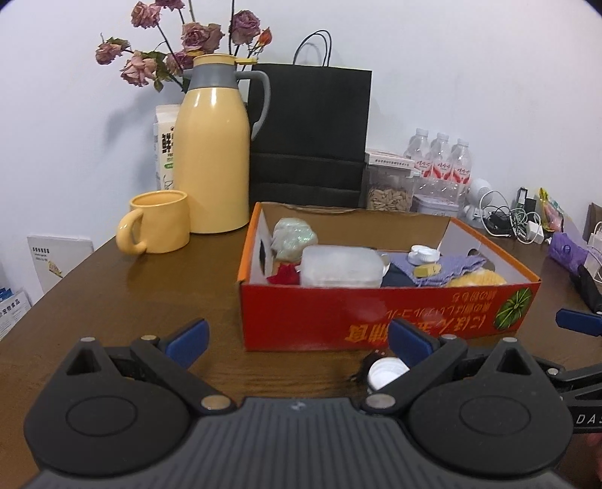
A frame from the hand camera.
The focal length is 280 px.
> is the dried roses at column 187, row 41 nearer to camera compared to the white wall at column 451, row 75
Yes
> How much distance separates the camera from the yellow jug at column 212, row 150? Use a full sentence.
Relative to the camera, the yellow jug at column 212, row 150 sits at a depth of 0.412 m.
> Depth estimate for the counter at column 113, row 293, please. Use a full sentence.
The counter at column 113, row 293 has a depth from the camera of 0.284 m.
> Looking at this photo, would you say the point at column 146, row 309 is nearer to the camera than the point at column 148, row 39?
Yes
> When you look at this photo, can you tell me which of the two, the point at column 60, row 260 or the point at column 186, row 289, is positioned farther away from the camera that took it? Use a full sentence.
Between the point at column 60, row 260 and the point at column 186, row 289, the object deeper in the scene is the point at column 60, row 260.
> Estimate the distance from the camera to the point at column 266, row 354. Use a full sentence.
Measured from the camera, the point at column 266, row 354 is 0.231 m away.
